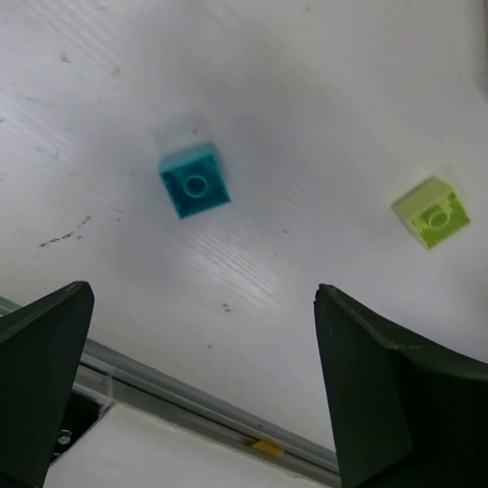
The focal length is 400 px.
Before the grasp: does the lime green lego at pixel (x=432, y=212) fit within a 2 inches grip aperture?
yes

